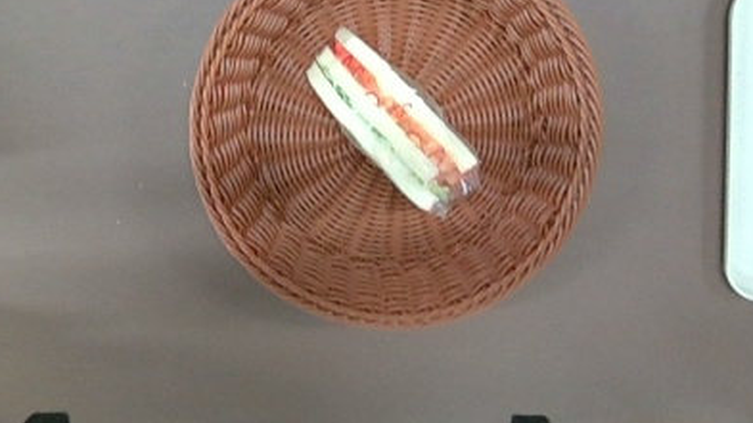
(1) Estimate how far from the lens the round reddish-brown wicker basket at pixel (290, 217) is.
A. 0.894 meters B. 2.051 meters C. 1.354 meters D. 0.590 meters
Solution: D
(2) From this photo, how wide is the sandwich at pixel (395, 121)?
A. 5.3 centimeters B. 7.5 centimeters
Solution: A
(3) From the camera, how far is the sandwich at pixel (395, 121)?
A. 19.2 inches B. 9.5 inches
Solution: A
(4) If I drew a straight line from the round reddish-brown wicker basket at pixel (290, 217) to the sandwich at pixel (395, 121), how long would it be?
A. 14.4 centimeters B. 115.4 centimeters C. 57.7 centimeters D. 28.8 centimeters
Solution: A
